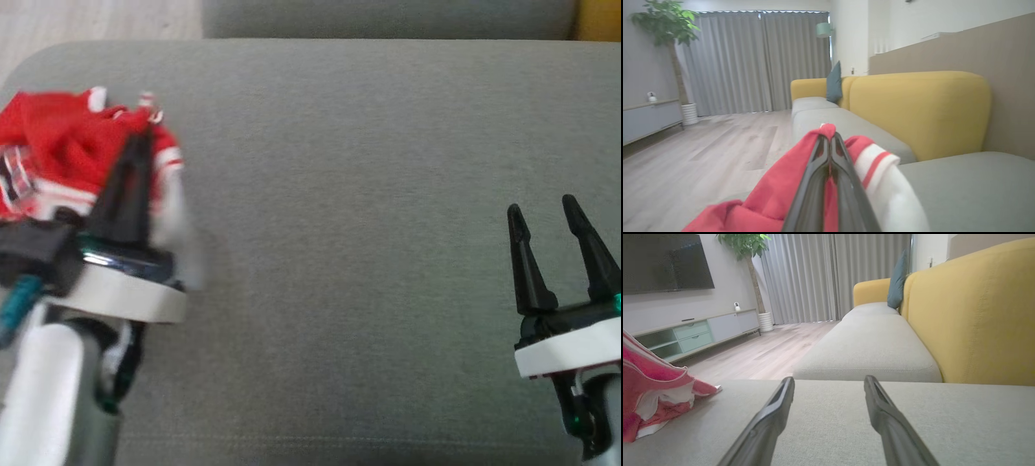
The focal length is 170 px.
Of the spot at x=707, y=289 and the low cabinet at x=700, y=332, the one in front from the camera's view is the low cabinet at x=700, y=332.
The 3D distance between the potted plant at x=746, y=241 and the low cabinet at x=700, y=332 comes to 1.9 m.
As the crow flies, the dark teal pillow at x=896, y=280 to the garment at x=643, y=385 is 1.9 m.
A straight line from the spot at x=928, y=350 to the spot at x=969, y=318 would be 0.3 m long.
